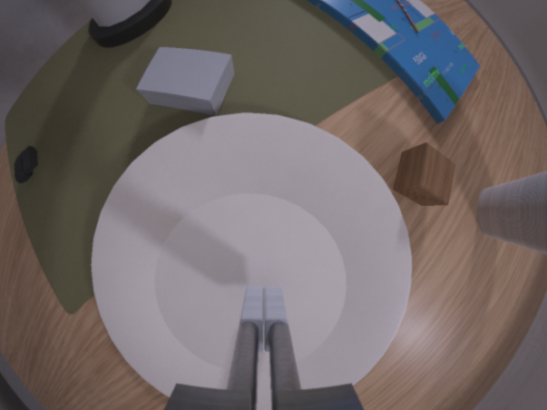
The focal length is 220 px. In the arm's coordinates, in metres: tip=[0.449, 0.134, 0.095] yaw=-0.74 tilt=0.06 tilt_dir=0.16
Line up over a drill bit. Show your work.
Drill bit: pixel (407, 16)
Spot straight below the gripper: (263, 291)
Offset right in the picture ~ 0.152 m
Offset up in the picture ~ 0.259 m
Picture right, in the arm's axes = (cos(yaw), sin(yaw)) = (cos(-0.74), sin(-0.74)) = (0.738, -0.674)
Picture up, in the arm's axes = (-sin(yaw), cos(yaw)) = (0.674, 0.738)
Move = offset right * picture right + offset up * picture up = 0.152 * (0.738, -0.674) + 0.259 * (0.674, 0.738) = (0.287, 0.089) m
Target = tip + move = (0.449, 0.134) + (0.287, 0.089) = (0.736, 0.223) m
Length of the move = sqrt(0.287**2 + 0.089**2) = 0.300 m
Already lined up (within 0.02 m)? 0.300 >= 0.02, so no
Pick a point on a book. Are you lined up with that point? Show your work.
Book: pixel (410, 49)
Spot straight below the gripper: (263, 291)
Offset right in the picture ~ 0.137 m
Offset up in the picture ~ 0.204 m
Picture right, in the arm's axes = (cos(yaw), sin(yaw)) = (cos(-0.74), sin(-0.74)) = (0.738, -0.674)
Picture up, in the arm's axes = (-sin(yaw), cos(yaw)) = (0.674, 0.738)
Move = offset right * picture right + offset up * picture up = 0.137 * (0.738, -0.674) + 0.204 * (0.674, 0.738) = (0.239, 0.058) m
Target = tip + move = (0.449, 0.134) + (0.239, 0.058) = (0.688, 0.192) m
Length of the move = sqrt(0.239**2 + 0.058**2) = 0.246 m
Lined up (within 0.02 m)? 0.246 >= 0.02, so no
